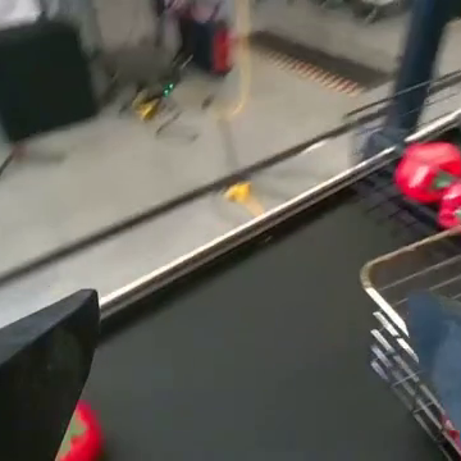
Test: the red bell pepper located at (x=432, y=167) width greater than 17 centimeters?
No
